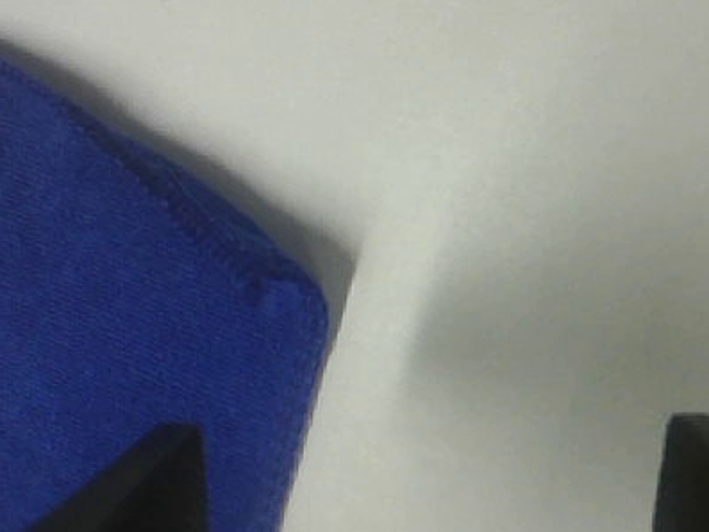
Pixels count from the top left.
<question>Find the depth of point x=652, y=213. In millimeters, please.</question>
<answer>151 millimeters.</answer>
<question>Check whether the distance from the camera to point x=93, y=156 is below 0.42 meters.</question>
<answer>Yes.</answer>
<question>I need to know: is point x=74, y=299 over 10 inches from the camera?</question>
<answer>No.</answer>
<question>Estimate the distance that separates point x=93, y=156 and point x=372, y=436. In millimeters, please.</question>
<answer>80 millimeters.</answer>
